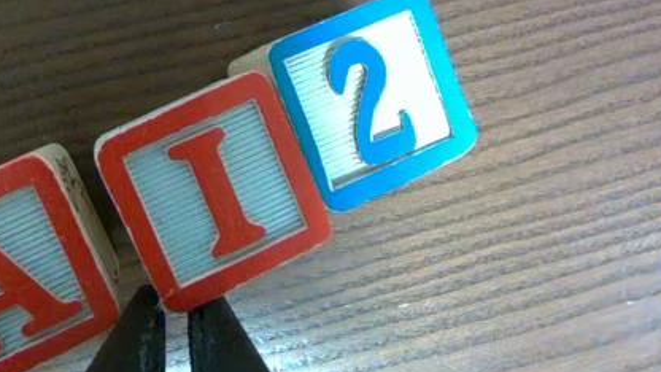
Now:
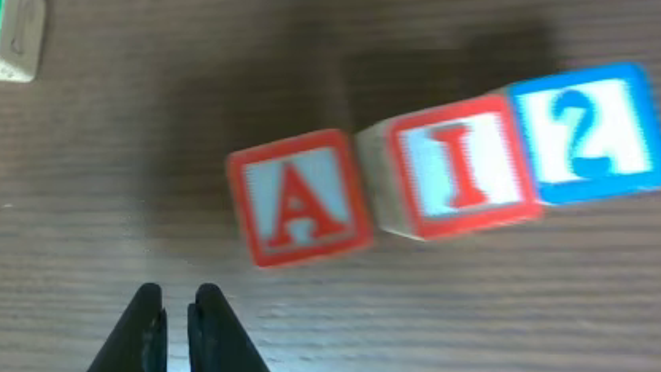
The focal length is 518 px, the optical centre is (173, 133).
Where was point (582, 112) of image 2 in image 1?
[361, 69]
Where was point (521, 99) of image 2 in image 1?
[291, 64]
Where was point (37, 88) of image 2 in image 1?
out of view
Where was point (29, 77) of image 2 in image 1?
out of view
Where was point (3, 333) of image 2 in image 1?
out of view
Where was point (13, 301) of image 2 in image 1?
out of view
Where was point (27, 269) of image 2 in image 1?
out of view
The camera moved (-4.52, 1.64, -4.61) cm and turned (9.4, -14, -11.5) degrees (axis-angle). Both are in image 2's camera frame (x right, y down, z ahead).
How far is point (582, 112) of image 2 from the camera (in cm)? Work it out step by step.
Same point in image 1: (361, 69)
Lens distortion: small
With the camera's turn undone = (361, 69) rotated by (-9.4, 14, 11.5) degrees = (523, 209)
Shift in y = 209 - 112 = 97 px
Pixels from centre = 209 - 133 = 76 px
Depth = (focal length * move down - pixels from centre * move ahead) / shift = (518 * 1.64 - 76 * (-4.61)) / 97 = (849.52 - (-350.36)) / 97 = 1199.88 / 97 = 12.4 cm
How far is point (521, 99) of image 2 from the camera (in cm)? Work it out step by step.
Same point in image 1: (291, 64)
Lens distortion: small
With the camera's turn undone = (291, 64) rotated by (-9.4, 14, 11.5) degrees = (437, 187)
Shift in y = 187 - 99 = 88 px
Pixels from centre = 187 - 133 = 54 px
Depth = (focal length * move down - pixels from centre * move ahead) / shift = (518 * 1.64 - 54 * (-4.61)) / 88 = (849.52 - (-248.94)) / 88 = 1098.46 / 88 = 12.5 cm
